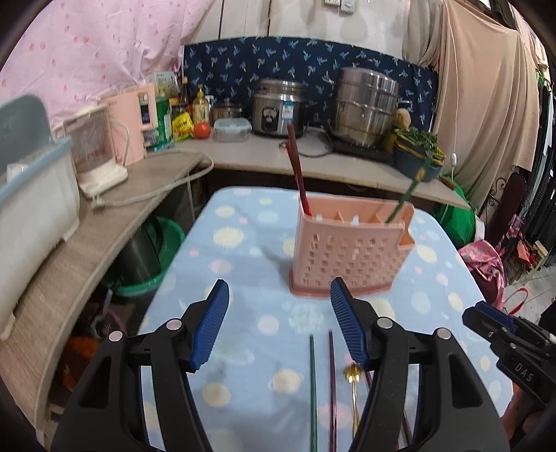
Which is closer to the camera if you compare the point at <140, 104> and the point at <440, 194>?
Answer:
The point at <140, 104>.
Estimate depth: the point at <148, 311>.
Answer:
10.7 in.
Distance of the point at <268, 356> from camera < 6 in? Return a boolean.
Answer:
False
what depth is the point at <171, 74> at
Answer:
33.3 in.
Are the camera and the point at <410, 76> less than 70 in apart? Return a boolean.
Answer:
True
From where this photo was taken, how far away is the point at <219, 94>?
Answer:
40.3 in.
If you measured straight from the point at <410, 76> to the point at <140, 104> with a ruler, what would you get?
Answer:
50.4 in.
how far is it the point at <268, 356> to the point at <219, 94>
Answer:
49.3 in.
